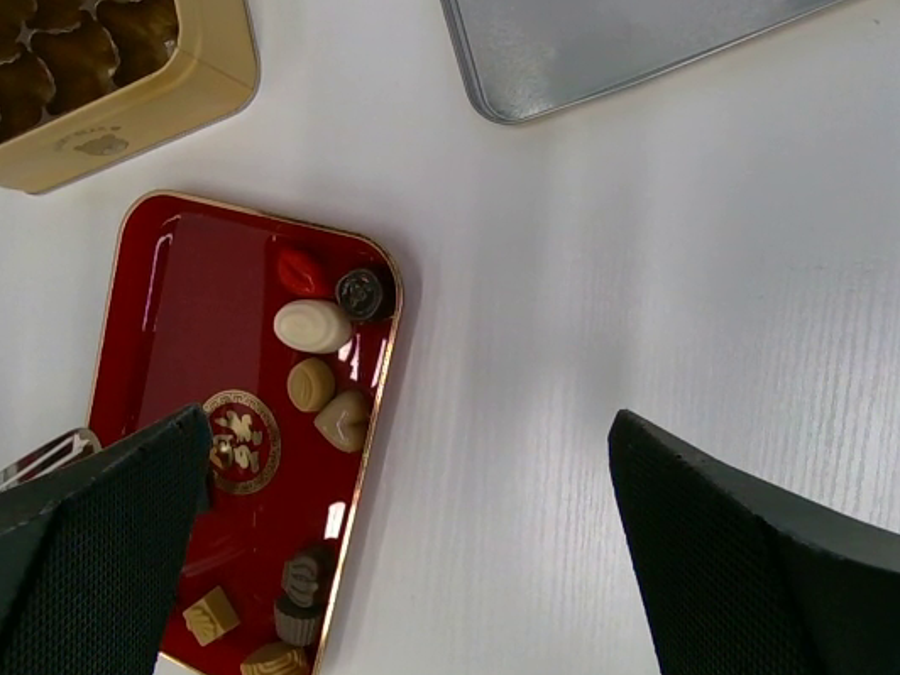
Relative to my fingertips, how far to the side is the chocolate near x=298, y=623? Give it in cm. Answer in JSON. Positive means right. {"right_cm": -5.5}
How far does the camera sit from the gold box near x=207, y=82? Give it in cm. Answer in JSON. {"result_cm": 30.7}
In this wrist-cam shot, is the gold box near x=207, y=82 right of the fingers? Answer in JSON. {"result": false}
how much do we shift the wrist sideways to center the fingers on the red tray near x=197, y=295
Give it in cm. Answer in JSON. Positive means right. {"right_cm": -11.6}
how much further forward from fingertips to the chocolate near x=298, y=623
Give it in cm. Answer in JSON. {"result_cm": 1.8}
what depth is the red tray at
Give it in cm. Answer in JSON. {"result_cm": 35.3}
